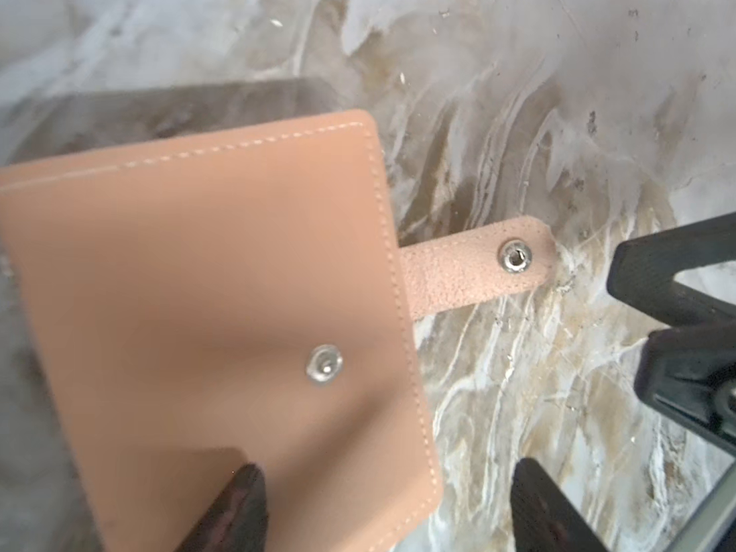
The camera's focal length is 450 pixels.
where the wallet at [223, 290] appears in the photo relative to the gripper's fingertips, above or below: above
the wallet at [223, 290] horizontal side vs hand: left
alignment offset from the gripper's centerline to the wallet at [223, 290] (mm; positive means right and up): (-31, 40)
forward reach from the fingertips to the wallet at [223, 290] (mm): 10
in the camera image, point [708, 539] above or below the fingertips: below
